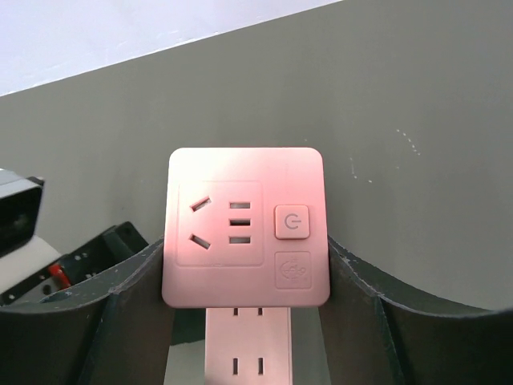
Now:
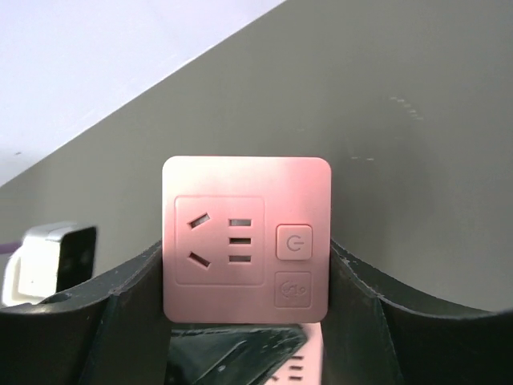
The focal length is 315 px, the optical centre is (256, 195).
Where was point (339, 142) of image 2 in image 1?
[342, 159]
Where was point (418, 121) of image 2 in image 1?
[416, 155]
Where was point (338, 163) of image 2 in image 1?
[339, 178]
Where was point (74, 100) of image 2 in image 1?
[44, 48]
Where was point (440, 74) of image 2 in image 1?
[440, 119]
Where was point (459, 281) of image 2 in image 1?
hidden
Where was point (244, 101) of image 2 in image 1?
[249, 98]
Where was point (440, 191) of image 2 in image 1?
[428, 220]
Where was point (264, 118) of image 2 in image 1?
[269, 120]
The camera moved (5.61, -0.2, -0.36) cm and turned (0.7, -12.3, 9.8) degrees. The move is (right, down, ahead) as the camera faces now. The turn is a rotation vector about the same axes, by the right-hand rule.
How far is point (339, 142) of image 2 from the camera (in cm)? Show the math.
Same point in image 1: (342, 159)
Lens distortion: small
With the camera's turn undone = (342, 159) rotated by (-0.7, 12.3, -9.8) degrees = (412, 139)
Parallax in x = 412 - 339 = 73 px
Pixels from centre = 412 - 256 = 156 px
Depth = (focal length * move right - pixels from centre * move ahead) / parallax = (315 * 5.61 - 156 * (-0.36)) / 73 = (1767.15 - (-56.16)) / 73 = 1823.31 / 73 = 25.0 cm
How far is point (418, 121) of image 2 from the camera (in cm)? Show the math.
Same point in image 1: (416, 155)
Lens distortion: small
With the camera's turn undone = (416, 155) rotated by (-0.7, 12.3, -9.8) degrees = (501, 116)
Parallax in x = 501 - 418 = 83 px
Pixels from centre = 501 - 256 = 245 px
Depth = (focal length * move right - pixels from centre * move ahead) / parallax = (315 * 5.61 - 245 * (-0.36)) / 83 = (1767.15 - (-88.2)) / 83 = 1855.35 / 83 = 22.4 cm
